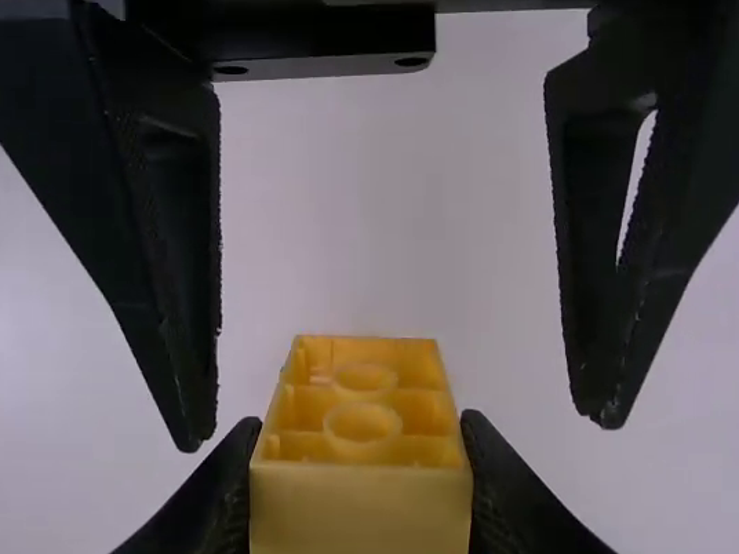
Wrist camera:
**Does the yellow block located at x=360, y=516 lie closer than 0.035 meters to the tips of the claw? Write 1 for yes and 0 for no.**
1

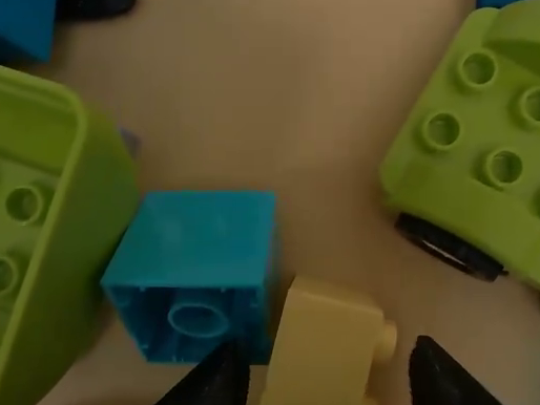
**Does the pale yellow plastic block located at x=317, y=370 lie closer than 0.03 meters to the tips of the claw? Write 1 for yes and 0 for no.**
1

